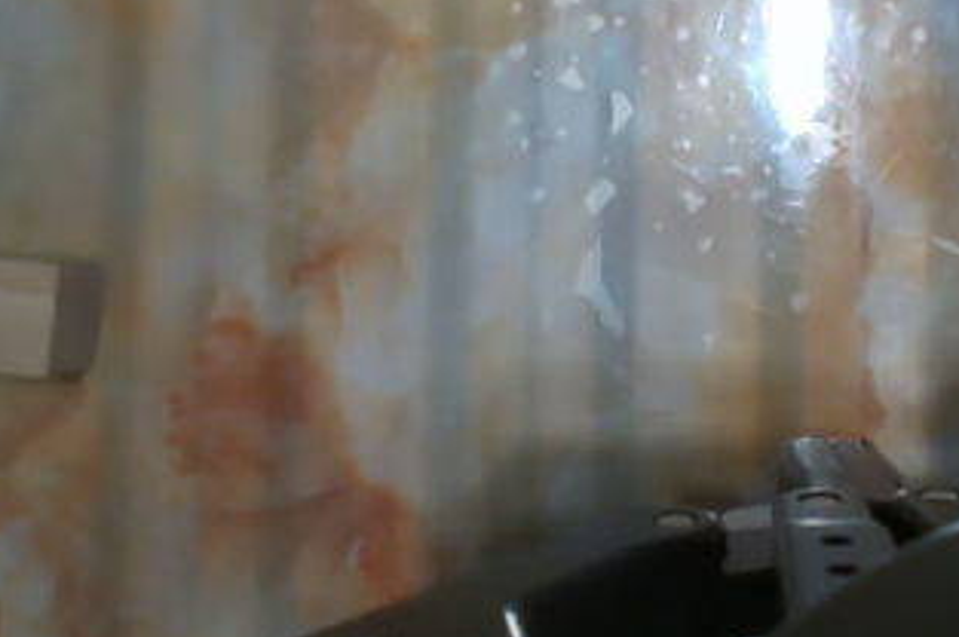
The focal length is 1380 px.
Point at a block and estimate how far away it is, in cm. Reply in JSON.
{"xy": [16, 301], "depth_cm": 35.3}
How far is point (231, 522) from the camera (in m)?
0.377
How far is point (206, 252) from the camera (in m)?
0.381
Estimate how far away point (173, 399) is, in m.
0.380
